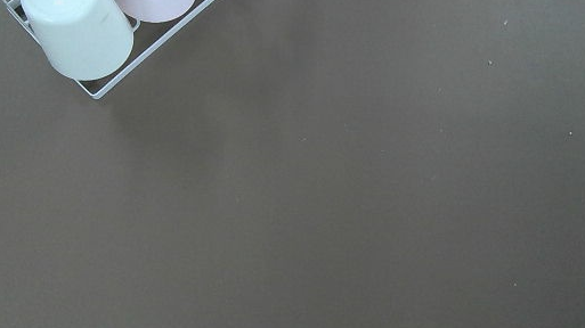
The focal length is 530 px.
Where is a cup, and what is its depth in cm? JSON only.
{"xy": [82, 31], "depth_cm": 40.4}
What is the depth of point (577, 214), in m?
0.569
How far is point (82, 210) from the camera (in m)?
0.512
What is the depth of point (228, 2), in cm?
57.9
